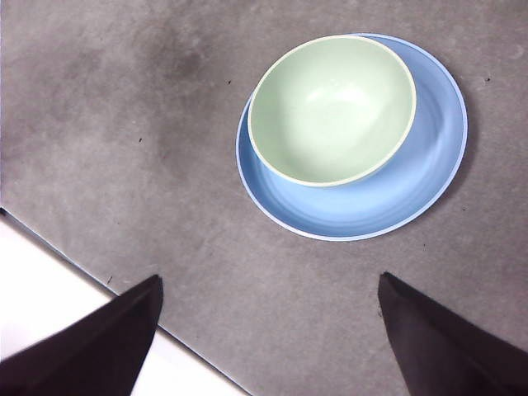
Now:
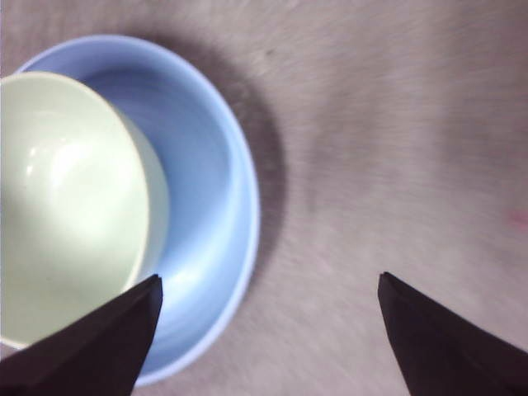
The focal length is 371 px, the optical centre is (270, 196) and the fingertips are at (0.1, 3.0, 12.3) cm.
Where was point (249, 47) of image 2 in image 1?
[474, 73]
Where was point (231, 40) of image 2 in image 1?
[464, 65]
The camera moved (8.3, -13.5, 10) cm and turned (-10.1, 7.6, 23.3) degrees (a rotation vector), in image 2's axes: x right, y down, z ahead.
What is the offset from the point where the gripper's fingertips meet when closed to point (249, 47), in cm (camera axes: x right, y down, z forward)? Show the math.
In image 1: (474, 73)
Lens distortion: small
With the camera's turn undone = (474, 73) rotated by (10.1, -7.6, -23.3) degrees = (351, -61)
Parallax in y = -61 − 47 = -108 px
Pixels from centre = -61 − 196 = -257 px
Depth = (focal length × move down − pixels from centre × move ahead) ÷ parallax = (371 × (-13.5) − (-257) × 10) ÷ (-108) = (-5008.5 − (-2570)) ÷ (-108) = -2438.5 ÷ (-108) = 22.6 cm
Right of the camera = (x − centre x) × depth ÷ focal length = (249 − 270) × 22.6 ÷ 371 = -1.3 cm
Down from the camera = (y − centre y) × depth ÷ focal length = (47 − 196) × 22.6 ÷ 371 = -9.1 cm
From the fingertips = (right, down, depth) − fingertips = (-1.3, -9.1, 22.6) − (0.1, 3.0, 12.3) = (-1.4, -12.1, 10.3) cm
Between the fingers? no
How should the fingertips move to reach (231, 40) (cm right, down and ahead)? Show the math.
In image 1: (464, 65)
Lens distortion: small
With the camera's turn undone = (464, 65) rotated by (10.1, -7.6, -23.3) degrees = (339, -66)
Parallax in x = 339 − 231 = 108 px
Pixels from centre = 339 − 270 = 69 px
Depth = (focal length × move right − pixels from centre × move ahead) ÷ parallax = (371 × 8.3 − 69 × 10) ÷ 108 = (3079.3 − 690) ÷ 108 = 2389.3 ÷ 108 = 22.1 cm
Right of the camera = (x − centre x) × depth ÷ focal length = (231 − 270) × 22.1 ÷ 371 = -2.3 cm
Down from the camera = (y − centre y) × depth ÷ focal length = (40 − 196) × 22.1 ÷ 371 = -9.3 cm
From the fingertips = (right, down, depth) − fingertips = (-2.3, -9.3, 22.1) − (0.1, 3.0, 12.3) = (-2.4, -12.3, 9.8) cm
Between the fingers? no
